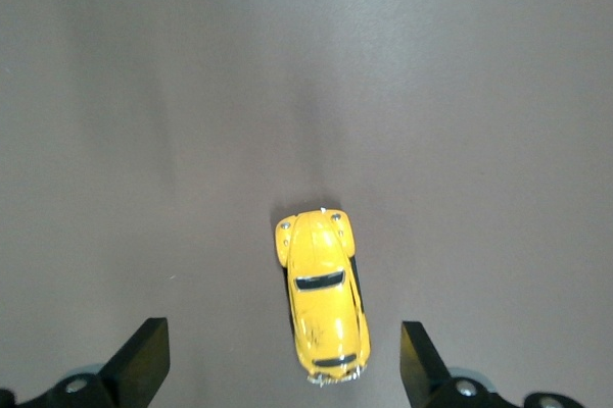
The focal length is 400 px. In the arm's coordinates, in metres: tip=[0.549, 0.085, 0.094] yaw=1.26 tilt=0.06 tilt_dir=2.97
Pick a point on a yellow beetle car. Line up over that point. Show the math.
Yellow beetle car: at (315, 242)
Where the gripper would land: (295, 283)
Offset right in the image ≈ 0.011 m
Offset up in the image ≈ 0.024 m
Image right, in the arm's axes = (cos(yaw), sin(yaw)) = (cos(1.26), sin(1.26)) = (0.306, 0.952)
Image up, in the arm's axes = (-sin(yaw), cos(yaw)) = (-0.952, 0.306)
Move = offset right × image right + offset up × image up = 0.011 × (0.306, 0.952) + 0.024 × (-0.952, 0.306) = (-0.019, 0.018) m
Goal = tip + move = (0.549, 0.085) + (-0.019, 0.018) = (0.530, 0.103) m
Distance to move = √((-0.019)² + 0.018²) = 0.026 m
Already lined up (within 0.02 m)? 0.026 ≥ 0.02, so no
